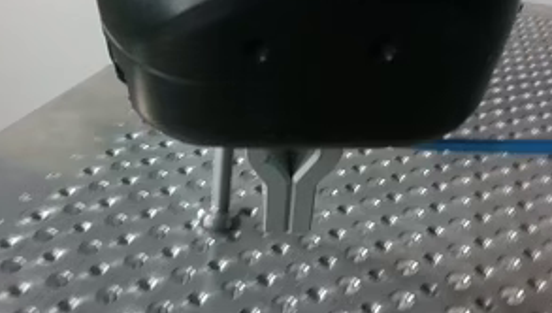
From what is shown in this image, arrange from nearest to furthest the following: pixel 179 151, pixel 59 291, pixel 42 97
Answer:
pixel 59 291 < pixel 179 151 < pixel 42 97

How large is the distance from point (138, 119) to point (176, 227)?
10.4 centimetres

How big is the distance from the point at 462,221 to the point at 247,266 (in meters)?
0.107

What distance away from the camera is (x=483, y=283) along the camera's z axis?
0.230 m

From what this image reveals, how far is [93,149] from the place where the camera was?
11.44 inches

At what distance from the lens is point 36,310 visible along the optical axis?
192mm

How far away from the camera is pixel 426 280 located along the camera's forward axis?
8.99 inches

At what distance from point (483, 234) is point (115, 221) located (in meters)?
0.162

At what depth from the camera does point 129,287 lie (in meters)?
0.206

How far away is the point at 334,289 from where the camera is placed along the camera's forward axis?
217mm

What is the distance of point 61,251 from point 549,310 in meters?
0.188

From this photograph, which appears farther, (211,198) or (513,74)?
(513,74)

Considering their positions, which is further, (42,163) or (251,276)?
(42,163)

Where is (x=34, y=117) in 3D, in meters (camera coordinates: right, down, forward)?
(-0.135, -0.022, 0.315)

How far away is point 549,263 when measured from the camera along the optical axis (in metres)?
0.245

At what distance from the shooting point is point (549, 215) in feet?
0.910

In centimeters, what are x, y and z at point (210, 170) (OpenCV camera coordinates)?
(-3.3, 0.7, 28.3)
